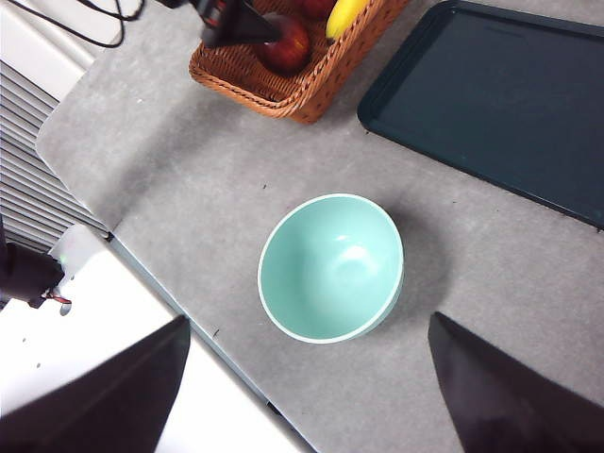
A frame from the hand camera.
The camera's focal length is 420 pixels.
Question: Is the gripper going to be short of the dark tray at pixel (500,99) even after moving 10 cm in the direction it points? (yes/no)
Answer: Yes.

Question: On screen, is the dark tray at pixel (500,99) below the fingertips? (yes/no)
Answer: No.

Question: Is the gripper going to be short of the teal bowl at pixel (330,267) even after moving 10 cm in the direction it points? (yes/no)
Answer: Yes.

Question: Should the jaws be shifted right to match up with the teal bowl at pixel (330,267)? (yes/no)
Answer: Yes.

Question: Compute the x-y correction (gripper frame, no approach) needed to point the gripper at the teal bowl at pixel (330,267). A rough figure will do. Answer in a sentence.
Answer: In the tool frame, pointing the fingers straight at the teal bowl at pixel (330,267) calls for a shift of 1 in to the right and 4 in down.

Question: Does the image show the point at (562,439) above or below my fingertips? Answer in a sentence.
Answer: In the image, the point at (562,439) is below the fingertips.

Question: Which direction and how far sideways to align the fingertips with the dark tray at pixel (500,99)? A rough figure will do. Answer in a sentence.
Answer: Laterally, the dark tray at pixel (500,99) lies away from the gripper tips by 7 in to the right.

